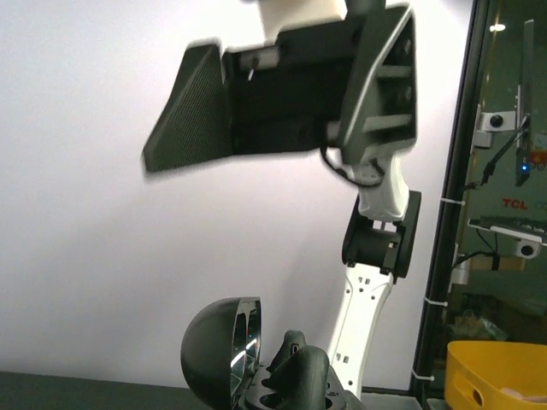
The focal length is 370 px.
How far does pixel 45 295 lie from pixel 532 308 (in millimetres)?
3159

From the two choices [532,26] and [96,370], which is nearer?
[532,26]

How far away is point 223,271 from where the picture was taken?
73.0 centimetres

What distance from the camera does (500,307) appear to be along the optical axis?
2.726 metres

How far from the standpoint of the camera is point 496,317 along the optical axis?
107.86 inches

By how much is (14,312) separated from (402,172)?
797mm

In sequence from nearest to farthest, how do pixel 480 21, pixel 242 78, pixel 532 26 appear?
pixel 242 78 → pixel 532 26 → pixel 480 21

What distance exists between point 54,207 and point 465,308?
114.28 inches

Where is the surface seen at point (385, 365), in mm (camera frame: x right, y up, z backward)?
(233, -335, -760)

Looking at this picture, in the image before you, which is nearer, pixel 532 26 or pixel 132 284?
pixel 532 26

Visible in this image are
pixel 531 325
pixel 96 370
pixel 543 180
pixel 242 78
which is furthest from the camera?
pixel 531 325

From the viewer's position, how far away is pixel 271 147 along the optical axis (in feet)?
0.714

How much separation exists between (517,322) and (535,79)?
70.26 inches

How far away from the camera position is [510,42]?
2.407 metres

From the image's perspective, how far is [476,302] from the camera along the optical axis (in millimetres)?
2753

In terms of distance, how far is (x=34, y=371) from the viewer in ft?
2.430

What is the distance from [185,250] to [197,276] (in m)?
0.055

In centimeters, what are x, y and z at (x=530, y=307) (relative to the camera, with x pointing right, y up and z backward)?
(194.5, -77.4, -269.3)

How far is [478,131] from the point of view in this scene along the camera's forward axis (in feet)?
2.274

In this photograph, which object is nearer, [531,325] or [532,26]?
[532,26]

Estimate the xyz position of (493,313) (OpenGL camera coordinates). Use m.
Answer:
(1.684, -0.827, -2.740)

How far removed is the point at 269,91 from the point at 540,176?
9.771ft

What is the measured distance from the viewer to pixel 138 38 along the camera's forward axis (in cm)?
68.5
